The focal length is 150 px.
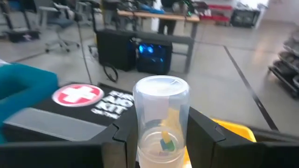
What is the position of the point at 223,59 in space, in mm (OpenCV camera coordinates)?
(1543, -528, 3123)

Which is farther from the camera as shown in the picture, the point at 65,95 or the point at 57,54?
the point at 57,54

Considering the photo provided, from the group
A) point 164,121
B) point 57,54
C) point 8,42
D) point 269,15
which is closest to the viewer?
point 164,121

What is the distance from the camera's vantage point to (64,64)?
2512 mm

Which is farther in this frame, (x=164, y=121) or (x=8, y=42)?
(x=8, y=42)

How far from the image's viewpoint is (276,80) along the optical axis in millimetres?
2407

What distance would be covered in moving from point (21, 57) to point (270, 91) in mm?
3987

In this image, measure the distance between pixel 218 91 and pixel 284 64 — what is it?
4.103 feet

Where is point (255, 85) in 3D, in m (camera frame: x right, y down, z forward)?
(1.570, 0.001, 2.222)

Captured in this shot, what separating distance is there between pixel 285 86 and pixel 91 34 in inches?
163.67

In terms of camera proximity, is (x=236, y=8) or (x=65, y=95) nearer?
(x=65, y=95)

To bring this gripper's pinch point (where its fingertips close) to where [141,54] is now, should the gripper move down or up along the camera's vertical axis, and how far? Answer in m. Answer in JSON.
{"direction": "up", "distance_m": 0.489}

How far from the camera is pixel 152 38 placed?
2.26m

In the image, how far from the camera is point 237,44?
386.1cm

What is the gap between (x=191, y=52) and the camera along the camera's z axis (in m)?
2.46

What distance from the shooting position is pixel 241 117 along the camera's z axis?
160.1 centimetres

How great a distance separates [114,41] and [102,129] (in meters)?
2.20

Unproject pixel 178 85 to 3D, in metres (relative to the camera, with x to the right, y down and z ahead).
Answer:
(0.019, 0.000, 0.094)

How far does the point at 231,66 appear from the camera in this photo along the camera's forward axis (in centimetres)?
282.2

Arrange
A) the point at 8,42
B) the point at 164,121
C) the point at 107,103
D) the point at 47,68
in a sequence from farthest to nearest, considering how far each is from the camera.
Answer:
the point at 8,42
the point at 47,68
the point at 107,103
the point at 164,121

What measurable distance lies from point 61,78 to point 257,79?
9.692 feet

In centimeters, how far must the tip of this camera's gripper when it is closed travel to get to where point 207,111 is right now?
169.8

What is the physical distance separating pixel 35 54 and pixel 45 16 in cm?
72.5

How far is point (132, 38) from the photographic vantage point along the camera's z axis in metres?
2.23

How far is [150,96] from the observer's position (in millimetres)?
81

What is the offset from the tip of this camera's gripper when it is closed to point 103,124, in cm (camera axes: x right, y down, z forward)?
(-6.2, 2.7, 6.5)

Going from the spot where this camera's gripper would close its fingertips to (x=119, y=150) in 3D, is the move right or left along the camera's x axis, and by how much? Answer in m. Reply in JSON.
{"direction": "left", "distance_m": 0.021}
